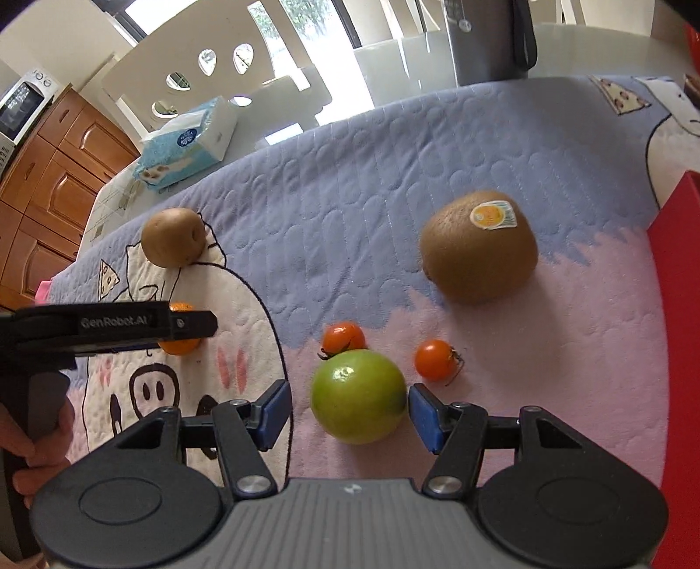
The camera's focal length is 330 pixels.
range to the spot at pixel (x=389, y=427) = 0.14 meters.
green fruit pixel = (x=358, y=396)
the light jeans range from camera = Can't see any light jeans.
